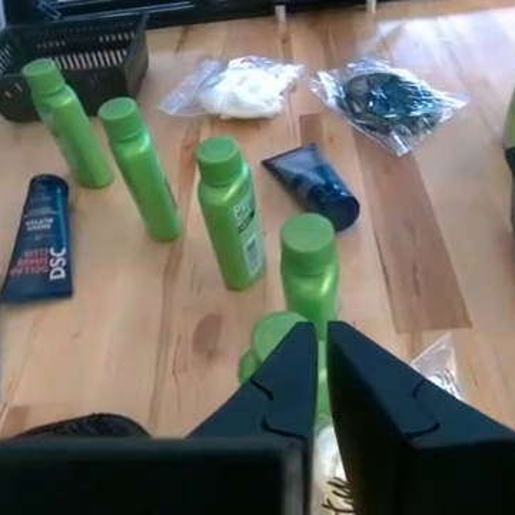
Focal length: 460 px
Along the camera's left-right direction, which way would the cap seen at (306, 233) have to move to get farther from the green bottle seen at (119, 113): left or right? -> right
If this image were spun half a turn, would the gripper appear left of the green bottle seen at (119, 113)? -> yes
